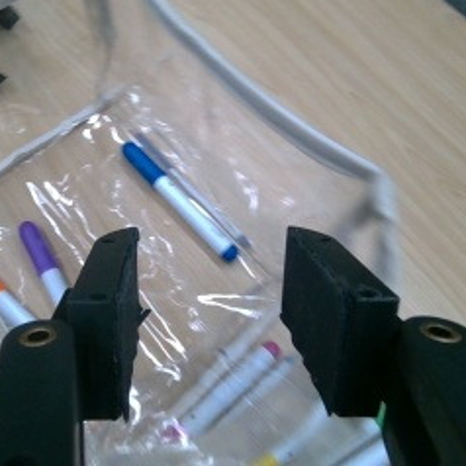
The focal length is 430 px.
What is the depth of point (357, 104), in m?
0.411
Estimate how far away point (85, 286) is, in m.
0.076
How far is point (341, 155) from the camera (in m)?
0.139
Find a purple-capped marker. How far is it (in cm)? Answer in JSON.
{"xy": [34, 239], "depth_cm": 32.9}
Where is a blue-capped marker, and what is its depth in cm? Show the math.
Pixel: (206, 228)
Endpoints: (124, 145), (233, 257)
Span in pixels = √((233 - 124)² + (257 - 145)²) = 156 px
True span ≈ 13.2 cm
Distance = focal length · true span / span in pixels = 430 · 13.2 / 156 = 36.4 cm
